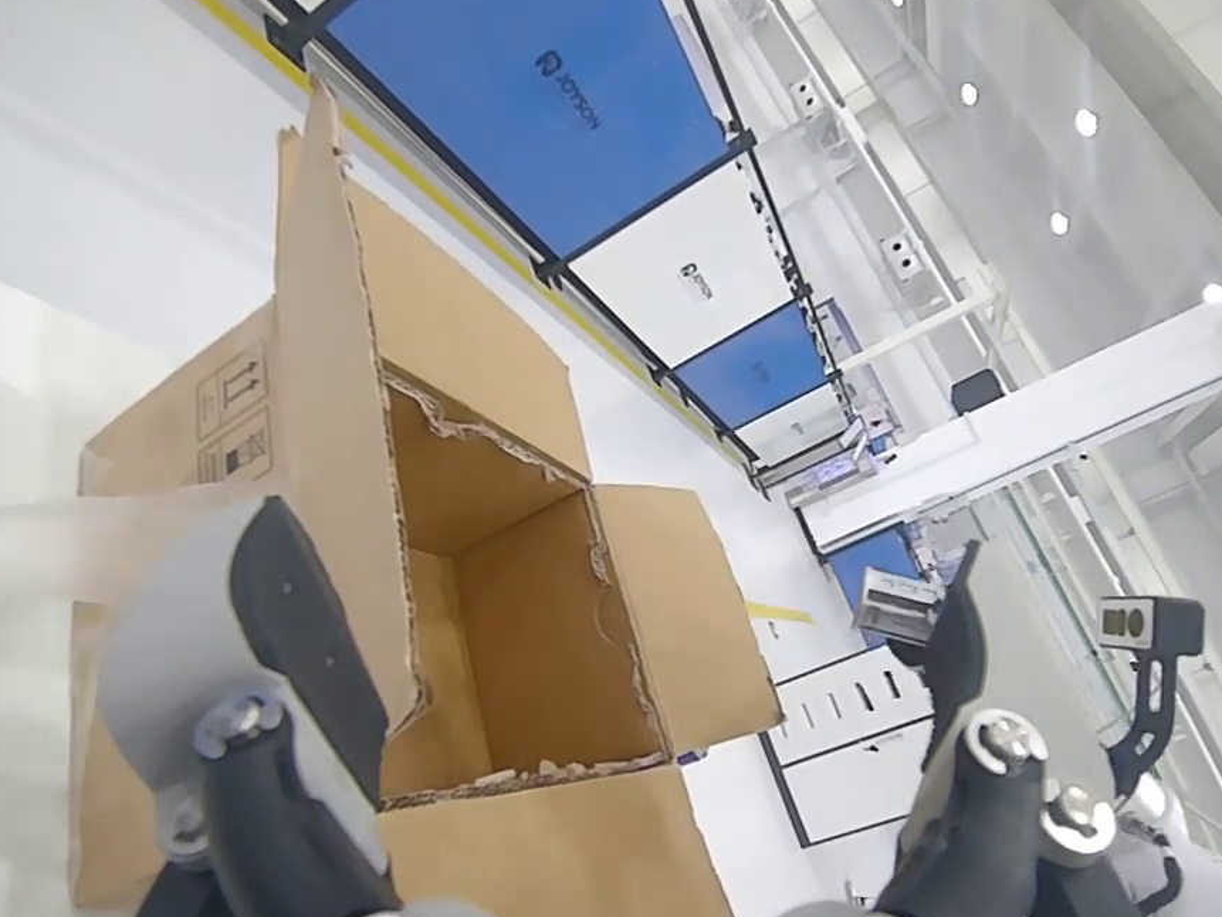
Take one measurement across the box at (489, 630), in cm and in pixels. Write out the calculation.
Actual size: about 42.8 cm
Opposite edges: (220, 338), (713, 872)
Size in the image = sqrt((713 - 220)^2 + (872 - 338)^2) = 727 px
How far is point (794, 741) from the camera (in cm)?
312.5
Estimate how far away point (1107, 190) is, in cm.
529.1
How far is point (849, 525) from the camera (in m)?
5.70
